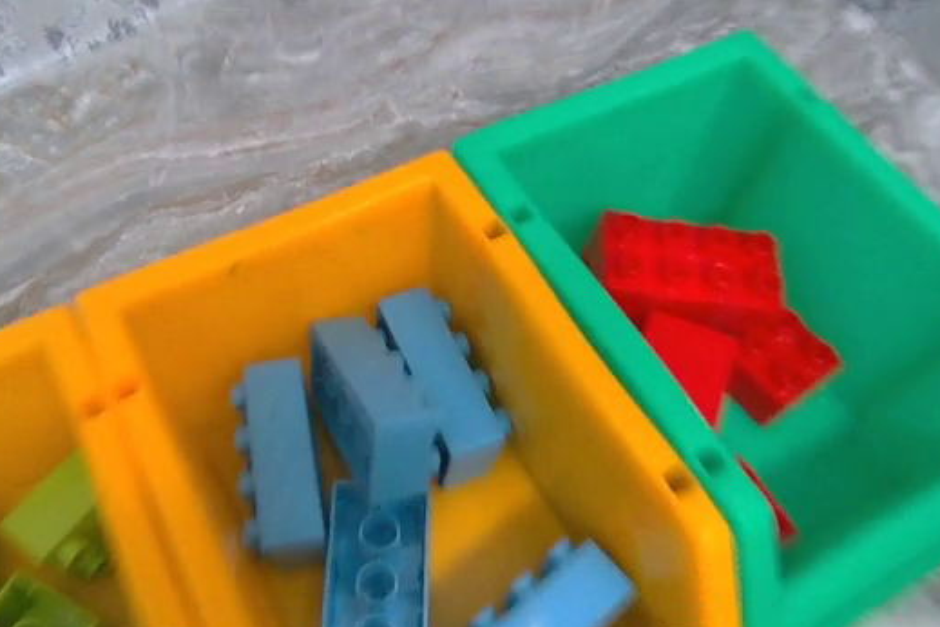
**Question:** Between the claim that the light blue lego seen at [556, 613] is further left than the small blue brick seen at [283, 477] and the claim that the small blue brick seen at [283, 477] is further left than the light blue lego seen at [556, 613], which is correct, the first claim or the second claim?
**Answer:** The second claim.

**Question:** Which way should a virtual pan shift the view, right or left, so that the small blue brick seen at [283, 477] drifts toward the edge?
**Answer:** Right.

